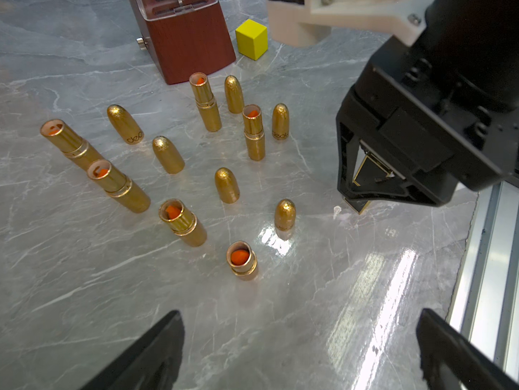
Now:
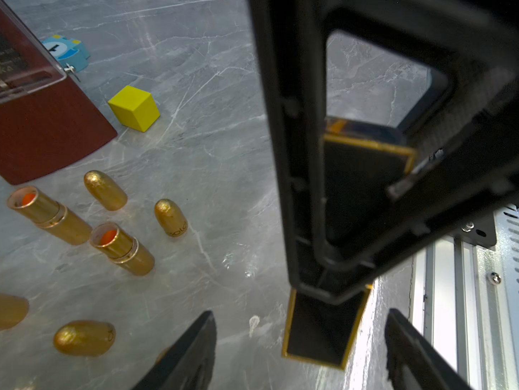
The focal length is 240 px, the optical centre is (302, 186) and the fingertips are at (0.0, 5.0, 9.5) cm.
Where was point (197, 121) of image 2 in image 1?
[296, 57]
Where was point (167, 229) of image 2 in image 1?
[276, 131]
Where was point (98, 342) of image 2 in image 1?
[231, 193]
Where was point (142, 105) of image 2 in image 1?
[260, 36]
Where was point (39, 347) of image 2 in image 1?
[192, 189]
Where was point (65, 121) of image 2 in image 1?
[209, 39]
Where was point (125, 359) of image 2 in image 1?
[246, 210]
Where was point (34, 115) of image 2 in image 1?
[194, 29]
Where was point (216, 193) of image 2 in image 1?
[310, 115]
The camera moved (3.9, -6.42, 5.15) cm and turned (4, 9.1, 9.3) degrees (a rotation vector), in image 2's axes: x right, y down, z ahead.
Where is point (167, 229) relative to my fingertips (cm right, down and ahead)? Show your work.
Same point in image 1: (276, 131)
Lens distortion: small, but non-square pixels can throw off triangulation
Depth by eye ≈ 20.3 cm
Right of the camera ≈ -11.4 cm
Down from the camera ≈ 3.4 cm
Offset = (right, down, depth) - fingertips = (-11.4, 3.4, 20.3) - (0.0, 5.0, 9.5) = (-11.4, -1.6, 10.8) cm
If I closed now, would that point be between the fingertips? no
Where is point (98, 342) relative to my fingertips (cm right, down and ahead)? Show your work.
Same point in image 1: (231, 193)
Lens distortion: small, but non-square pixels can throw off triangulation
Depth by eye ≈ 15.6 cm
Right of the camera ≈ -13.3 cm
Down from the camera ≈ 9.5 cm
Offset = (right, down, depth) - fingertips = (-13.3, 9.5, 15.6) - (0.0, 5.0, 9.5) = (-13.3, 4.5, 6.1) cm
If I closed now, would that point be between the fingertips? no
